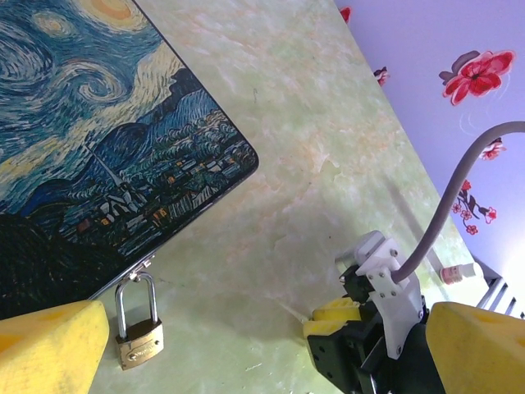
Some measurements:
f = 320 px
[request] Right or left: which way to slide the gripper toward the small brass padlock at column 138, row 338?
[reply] left
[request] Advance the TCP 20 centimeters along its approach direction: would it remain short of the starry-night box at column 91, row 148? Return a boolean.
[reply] false
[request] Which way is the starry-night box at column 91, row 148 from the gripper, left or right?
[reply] left
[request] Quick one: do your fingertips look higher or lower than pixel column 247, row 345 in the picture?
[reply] higher
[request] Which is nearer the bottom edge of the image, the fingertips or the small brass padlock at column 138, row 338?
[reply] the small brass padlock at column 138, row 338
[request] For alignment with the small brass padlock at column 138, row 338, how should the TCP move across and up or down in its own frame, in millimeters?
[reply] 84 millimeters to the left, 110 millimeters down
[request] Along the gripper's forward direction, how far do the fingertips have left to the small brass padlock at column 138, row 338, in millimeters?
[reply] approximately 67 millimeters
